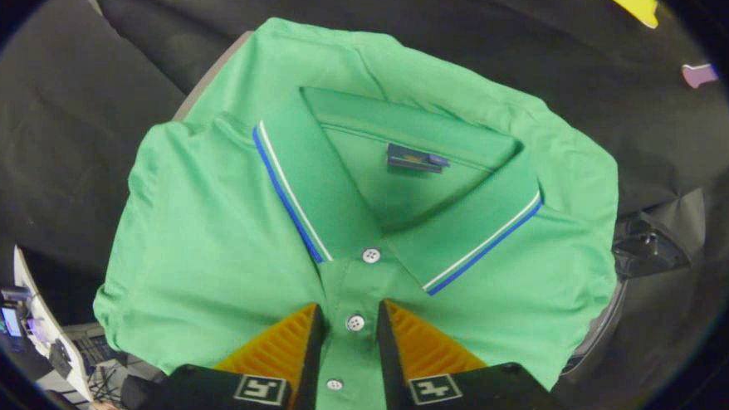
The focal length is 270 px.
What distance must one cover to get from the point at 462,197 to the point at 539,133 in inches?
3.93

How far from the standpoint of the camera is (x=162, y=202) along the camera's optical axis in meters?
0.134

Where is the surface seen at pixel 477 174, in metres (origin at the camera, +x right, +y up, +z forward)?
(0.064, 0.020, 0.142)

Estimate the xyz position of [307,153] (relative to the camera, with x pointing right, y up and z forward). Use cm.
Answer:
(-2.9, 3.0, 13.4)

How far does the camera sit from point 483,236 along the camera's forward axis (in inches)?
5.22

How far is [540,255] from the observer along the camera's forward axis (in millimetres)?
140

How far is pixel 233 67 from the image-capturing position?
6.19 inches

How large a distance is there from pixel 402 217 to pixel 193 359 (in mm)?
161

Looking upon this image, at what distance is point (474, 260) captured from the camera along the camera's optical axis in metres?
0.133

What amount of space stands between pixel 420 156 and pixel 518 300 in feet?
0.381

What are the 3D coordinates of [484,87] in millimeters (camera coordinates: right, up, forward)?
(85, 94, 157)

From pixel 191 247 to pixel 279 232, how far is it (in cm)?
5.7

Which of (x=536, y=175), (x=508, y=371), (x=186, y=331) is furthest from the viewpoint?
(x=536, y=175)

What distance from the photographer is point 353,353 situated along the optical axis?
11.6cm

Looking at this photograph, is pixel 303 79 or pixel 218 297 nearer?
pixel 218 297

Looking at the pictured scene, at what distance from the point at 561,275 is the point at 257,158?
21.5 centimetres

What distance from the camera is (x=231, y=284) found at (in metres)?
0.126

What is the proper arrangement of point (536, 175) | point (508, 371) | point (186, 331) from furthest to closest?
point (536, 175) → point (186, 331) → point (508, 371)

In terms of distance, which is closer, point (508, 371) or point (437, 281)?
point (508, 371)

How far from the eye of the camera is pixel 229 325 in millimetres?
120

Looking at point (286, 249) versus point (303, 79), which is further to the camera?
point (303, 79)

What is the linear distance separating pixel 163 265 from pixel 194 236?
0.108 feet

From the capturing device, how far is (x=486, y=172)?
0.142 meters
